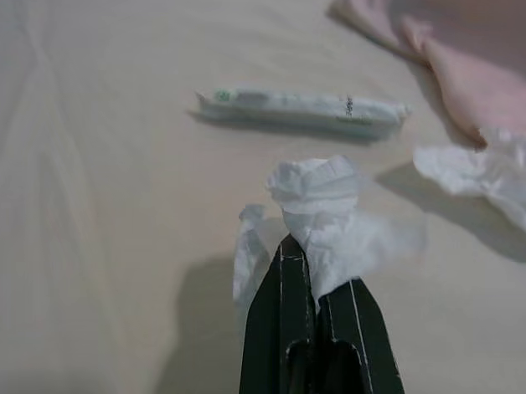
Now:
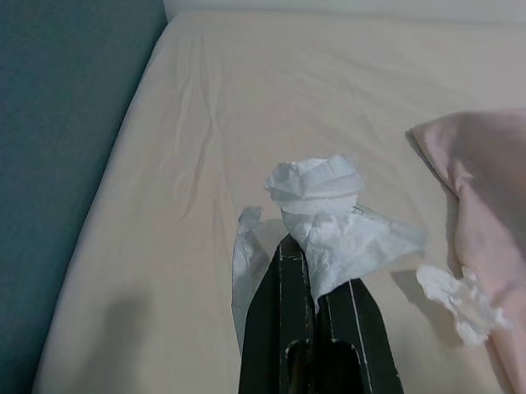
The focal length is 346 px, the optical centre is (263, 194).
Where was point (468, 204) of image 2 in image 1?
[444, 60]
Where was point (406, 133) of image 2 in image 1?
[325, 13]
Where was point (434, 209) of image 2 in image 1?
[398, 81]
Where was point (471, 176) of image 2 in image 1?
[429, 27]
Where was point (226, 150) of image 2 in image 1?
[60, 81]
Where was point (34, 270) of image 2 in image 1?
out of view
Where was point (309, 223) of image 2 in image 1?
moved
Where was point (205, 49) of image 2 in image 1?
out of view
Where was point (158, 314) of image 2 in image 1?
out of view
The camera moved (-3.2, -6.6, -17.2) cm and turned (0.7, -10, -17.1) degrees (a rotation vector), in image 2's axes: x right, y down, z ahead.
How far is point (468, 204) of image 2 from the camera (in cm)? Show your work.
In image 1: (444, 60)
Lens distortion: small
With the camera's turn undone = (444, 60) rotated by (-0.7, 10, 17.1) degrees = (565, 124)
Disparity in x = 565 − 468 = 97 px
Pixels from centre = 565 − 263 = 302 px
Depth = (focal length × move right − pixels from centre × move ahead) ÷ disparity = (346 × (-3.2) − 302 × (-17.2)) ÷ 97 = (-1107.2 − (-5194.4)) ÷ 97 = 4087.2 ÷ 97 = 42.1 cm
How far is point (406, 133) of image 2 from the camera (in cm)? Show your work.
In image 1: (325, 13)
Lens distortion: small
With the camera's turn undone = (325, 13) rotated by (-0.7, 10, 17.1) degrees = (443, 44)
Disparity in y = 44 − 133 = -89 px
Pixels from centre = 44 − 194 = -150 px
Depth = (focal length × move down − pixels from centre × move ahead) ÷ disparity = (346 × (-6.6) − (-150) × (-17.2)) ÷ (-89) = (-2283.6 − 2580) ÷ (-89) = -4863.6 ÷ (-89) = 54.6 cm
